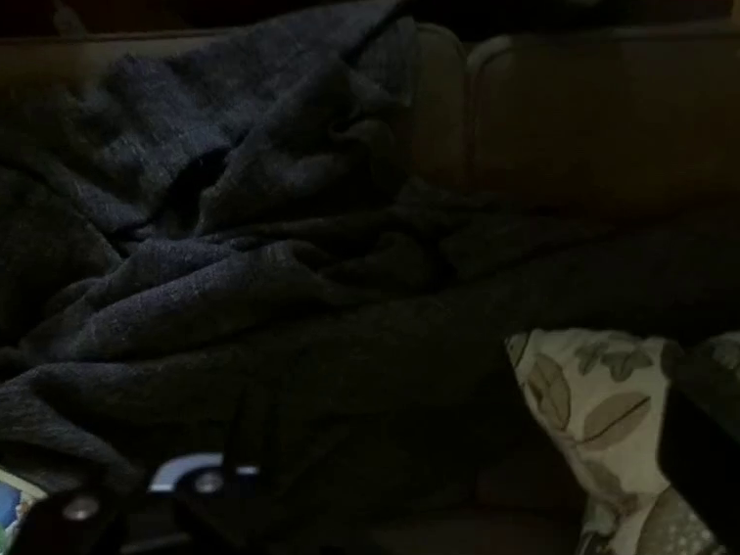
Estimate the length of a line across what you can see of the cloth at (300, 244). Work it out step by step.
Real size ≈ 56.5 cm
Edges: (245, 30), (370, 516)
Size in pixels = √((370 - 245)² + (516 - 30)²) = 502 px
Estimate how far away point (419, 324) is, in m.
0.711
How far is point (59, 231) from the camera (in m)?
0.724
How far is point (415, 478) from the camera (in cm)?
83.4
